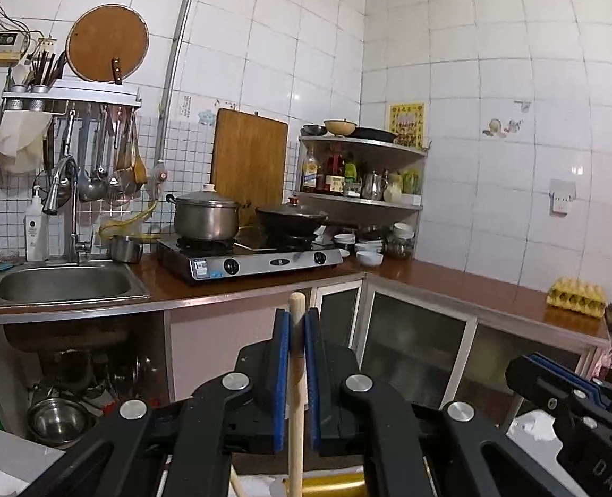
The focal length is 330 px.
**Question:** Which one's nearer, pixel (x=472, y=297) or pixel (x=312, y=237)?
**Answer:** pixel (x=472, y=297)

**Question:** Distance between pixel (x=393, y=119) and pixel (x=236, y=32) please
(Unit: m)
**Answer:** 1.10

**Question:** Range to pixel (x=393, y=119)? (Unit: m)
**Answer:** 1.94

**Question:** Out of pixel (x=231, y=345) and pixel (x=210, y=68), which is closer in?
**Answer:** pixel (x=231, y=345)

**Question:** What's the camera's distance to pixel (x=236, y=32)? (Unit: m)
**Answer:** 1.38

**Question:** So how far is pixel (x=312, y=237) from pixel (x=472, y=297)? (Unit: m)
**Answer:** 0.73

